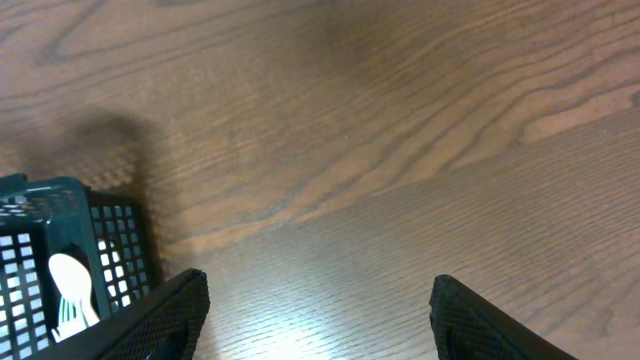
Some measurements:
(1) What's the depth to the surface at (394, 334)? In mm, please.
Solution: ~295 mm
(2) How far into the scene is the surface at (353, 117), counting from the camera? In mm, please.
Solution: ~308 mm
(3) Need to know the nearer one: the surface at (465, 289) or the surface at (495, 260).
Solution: the surface at (465, 289)
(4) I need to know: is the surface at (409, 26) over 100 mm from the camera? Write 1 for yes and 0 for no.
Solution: 1
